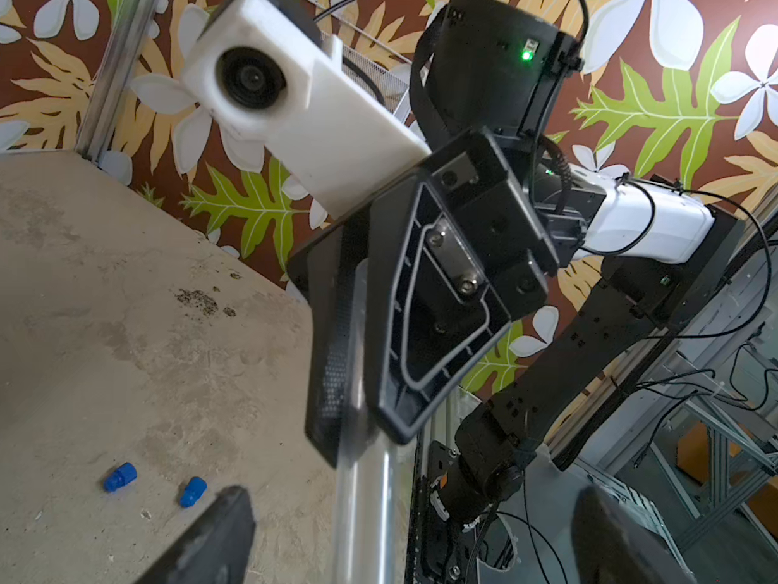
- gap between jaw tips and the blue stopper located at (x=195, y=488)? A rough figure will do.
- 37 cm
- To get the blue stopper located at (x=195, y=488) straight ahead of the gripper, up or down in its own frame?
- down
